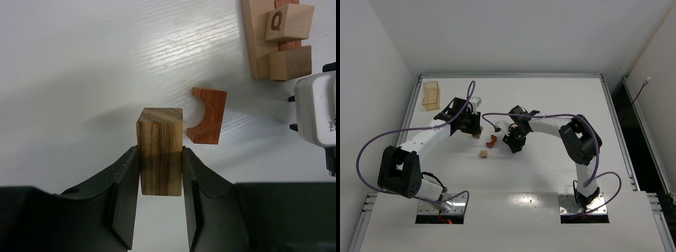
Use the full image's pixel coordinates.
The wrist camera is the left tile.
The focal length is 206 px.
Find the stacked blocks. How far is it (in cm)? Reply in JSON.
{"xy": [278, 36], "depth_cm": 21.0}
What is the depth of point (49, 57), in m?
0.202
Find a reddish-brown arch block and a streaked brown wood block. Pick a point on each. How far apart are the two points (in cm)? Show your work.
Reddish-brown arch block: pixel (209, 122), depth: about 23.2 cm
Streaked brown wood block: pixel (160, 141), depth: about 13.3 cm
Difference in the image plane: about 5.3 cm
Depth difference = 23.2 - 13.3 = 9.9 cm
Straight-line distance = sqrt(difference in the image plane^2 + depth difference^2) = sqrt(5.3^2 + 9.9^2) = 11.2 cm
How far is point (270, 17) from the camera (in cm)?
21.5
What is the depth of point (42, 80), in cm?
20.6
